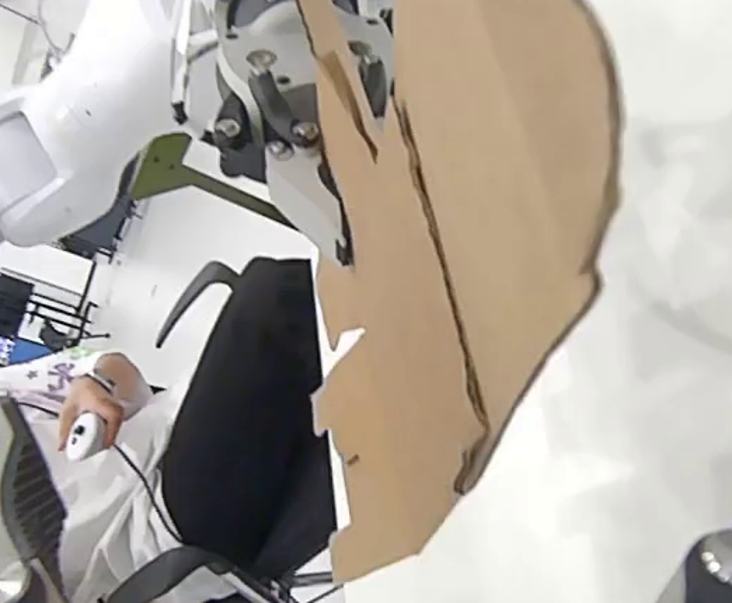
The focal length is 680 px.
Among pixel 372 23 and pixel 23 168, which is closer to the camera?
pixel 372 23

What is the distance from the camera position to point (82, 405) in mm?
974

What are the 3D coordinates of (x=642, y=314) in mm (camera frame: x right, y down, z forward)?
(135, 5, 322)

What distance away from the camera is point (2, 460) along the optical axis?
0.097 meters

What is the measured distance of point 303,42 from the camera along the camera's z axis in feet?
0.907

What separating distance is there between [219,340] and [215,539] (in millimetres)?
273

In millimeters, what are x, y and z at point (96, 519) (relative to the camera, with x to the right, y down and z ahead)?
(-374, 297, 906)

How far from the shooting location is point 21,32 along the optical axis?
6.445 m

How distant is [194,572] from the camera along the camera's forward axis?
0.876 metres

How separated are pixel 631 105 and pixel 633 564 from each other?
24.7 centimetres

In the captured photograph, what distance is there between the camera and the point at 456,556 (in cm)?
39.5

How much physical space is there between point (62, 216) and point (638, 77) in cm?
40.0

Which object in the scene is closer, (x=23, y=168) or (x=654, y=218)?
(x=654, y=218)

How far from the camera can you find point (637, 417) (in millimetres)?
305

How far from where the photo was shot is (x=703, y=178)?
314 millimetres

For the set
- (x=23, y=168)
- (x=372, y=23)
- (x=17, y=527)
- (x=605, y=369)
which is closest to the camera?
(x=17, y=527)

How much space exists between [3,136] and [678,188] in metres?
0.435

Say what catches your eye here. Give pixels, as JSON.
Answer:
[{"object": "carton", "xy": [480, 177]}]
